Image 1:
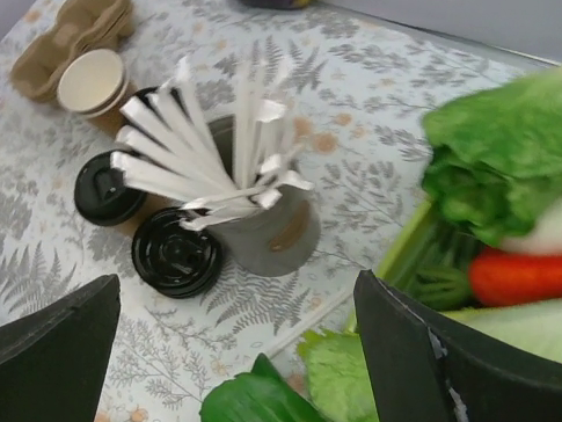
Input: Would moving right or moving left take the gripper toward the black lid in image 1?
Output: Left
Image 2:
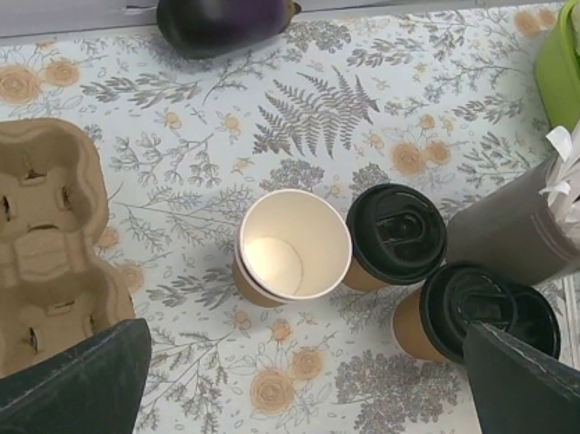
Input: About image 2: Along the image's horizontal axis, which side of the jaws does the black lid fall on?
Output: Right
